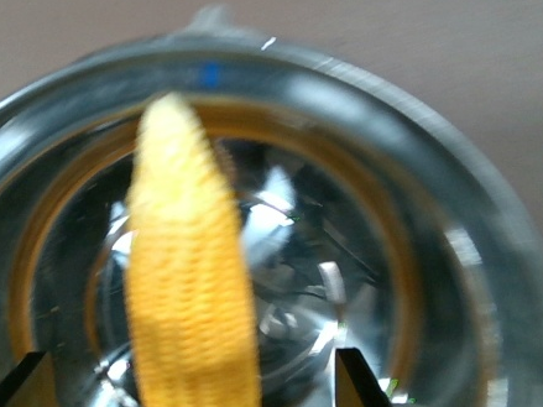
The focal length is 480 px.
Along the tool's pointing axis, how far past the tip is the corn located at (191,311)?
approx. 1.7 centimetres
